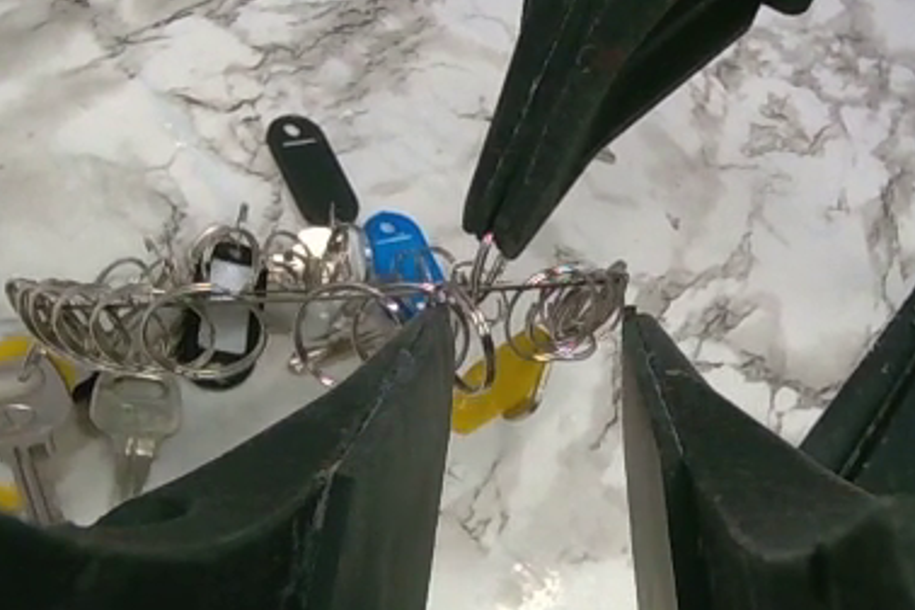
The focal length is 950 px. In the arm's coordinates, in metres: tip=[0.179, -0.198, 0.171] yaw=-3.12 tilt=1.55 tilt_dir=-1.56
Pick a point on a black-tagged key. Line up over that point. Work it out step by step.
Black-tagged key: at (323, 194)
Spot straight below the gripper: (248, 596)
Offset right in the image ~ -0.004 m
Offset up in the image ~ 0.133 m
Image right, in the arm's axes = (cos(yaw), sin(yaw)) = (cos(-3.12), sin(-3.12)) = (-1.000, -0.022)
Image up, in the arm's axes = (-sin(yaw), cos(yaw)) = (0.022, -1.000)
Move = offset right * image right + offset up * image up = -0.004 * (-1.000, -0.022) + 0.133 * (0.022, -1.000) = (0.007, -0.133) m
Goal = tip + move = (0.179, -0.198) + (0.007, -0.133) = (0.186, -0.331) m
Length of the move = sqrt(0.007**2 + (-0.133)**2) = 0.133 m
Lined up before moving (within 0.02 m)? 0.133 >= 0.02, so no
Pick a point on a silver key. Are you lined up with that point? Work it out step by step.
Silver key: at (6, 405)
Spot straight below the gripper: (248, 596)
Offset right in the image ~ -0.072 m
Offset up in the image ~ 0.033 m
Image right, in the arm's axes = (cos(yaw), sin(yaw)) = (cos(-3.12), sin(-3.12)) = (-1.000, -0.022)
Image up, in the arm's axes = (-sin(yaw), cos(yaw)) = (0.022, -1.000)
Move = offset right * image right + offset up * image up = -0.072 * (-1.000, -0.022) + 0.033 * (0.022, -1.000) = (0.073, -0.031) m
Goal = tip + move = (0.179, -0.198) + (0.073, -0.031) = (0.252, -0.229) m
Length of the move = sqrt(0.073**2 + (-0.031)**2) = 0.079 m
Lined up (within 0.02 m)? 0.079 >= 0.02, so no
